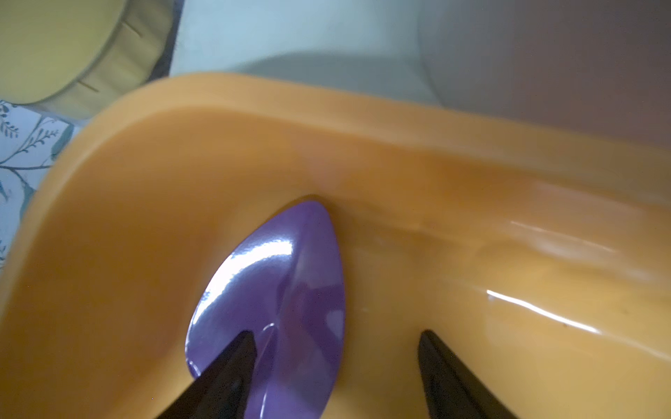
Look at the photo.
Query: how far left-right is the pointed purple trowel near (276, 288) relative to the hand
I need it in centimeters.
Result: 2.4cm to the left to line up with the pointed purple trowel near (276, 288).
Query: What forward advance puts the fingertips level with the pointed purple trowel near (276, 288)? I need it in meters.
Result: About 0.010m, forward only.
